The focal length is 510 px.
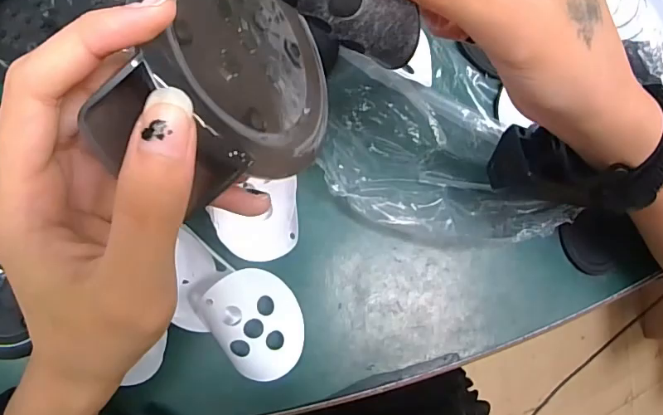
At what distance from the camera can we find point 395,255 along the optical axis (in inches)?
11.43

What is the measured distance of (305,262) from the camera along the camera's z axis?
0.28 m

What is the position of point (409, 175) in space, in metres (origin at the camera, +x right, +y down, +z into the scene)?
(0.045, -0.017, 0.288)

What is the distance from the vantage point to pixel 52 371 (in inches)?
5.77

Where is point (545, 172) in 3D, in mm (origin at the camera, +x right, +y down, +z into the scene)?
(107, -15, 237)

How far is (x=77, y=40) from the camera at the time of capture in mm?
105

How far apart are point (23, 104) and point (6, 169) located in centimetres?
1.8

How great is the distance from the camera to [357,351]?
27.9 cm

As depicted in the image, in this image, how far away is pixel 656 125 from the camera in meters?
0.18

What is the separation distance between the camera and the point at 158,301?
4.93 inches

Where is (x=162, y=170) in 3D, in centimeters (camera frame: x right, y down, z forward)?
(-4.1, -0.9, 11.8)

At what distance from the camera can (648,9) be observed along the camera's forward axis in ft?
0.96

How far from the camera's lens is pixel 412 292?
288mm
